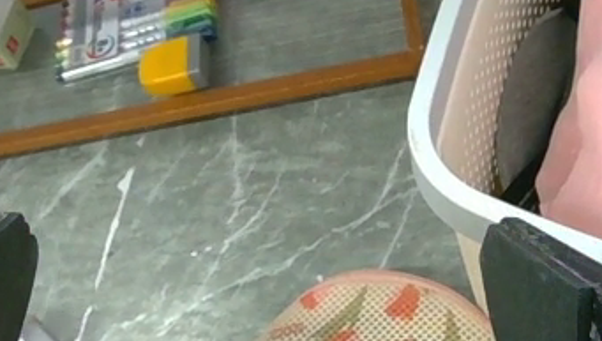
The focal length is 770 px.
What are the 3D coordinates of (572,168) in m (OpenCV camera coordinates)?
(0.139, -0.001, 0.395)

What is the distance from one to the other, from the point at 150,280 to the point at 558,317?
44.7cm

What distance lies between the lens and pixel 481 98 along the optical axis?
1.258 ft

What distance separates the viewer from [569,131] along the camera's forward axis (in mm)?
402

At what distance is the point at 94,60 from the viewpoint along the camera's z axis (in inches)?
24.54

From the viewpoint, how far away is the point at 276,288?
1.650 feet

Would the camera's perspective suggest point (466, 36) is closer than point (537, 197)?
Yes

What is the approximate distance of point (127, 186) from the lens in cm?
58.0

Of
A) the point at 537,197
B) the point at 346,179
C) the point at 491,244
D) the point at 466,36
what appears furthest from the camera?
the point at 346,179

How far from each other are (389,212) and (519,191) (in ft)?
0.341

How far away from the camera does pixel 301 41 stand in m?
0.612

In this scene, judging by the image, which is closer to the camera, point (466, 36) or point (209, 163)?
point (466, 36)

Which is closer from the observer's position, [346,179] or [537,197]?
[537,197]

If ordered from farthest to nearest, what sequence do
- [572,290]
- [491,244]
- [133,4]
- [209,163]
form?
1. [133,4]
2. [209,163]
3. [491,244]
4. [572,290]

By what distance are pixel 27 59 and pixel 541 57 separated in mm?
452

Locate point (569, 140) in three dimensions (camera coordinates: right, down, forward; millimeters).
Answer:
(139, -16, 401)

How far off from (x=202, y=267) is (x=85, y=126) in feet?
0.532

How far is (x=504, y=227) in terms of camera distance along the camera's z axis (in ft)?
0.450

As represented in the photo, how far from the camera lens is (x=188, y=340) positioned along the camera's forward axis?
50.0 cm

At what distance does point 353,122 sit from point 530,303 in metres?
0.442

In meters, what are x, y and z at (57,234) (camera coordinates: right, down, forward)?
(-0.183, 0.047, 0.573)

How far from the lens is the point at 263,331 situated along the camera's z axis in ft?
1.470

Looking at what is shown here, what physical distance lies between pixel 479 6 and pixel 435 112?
76mm
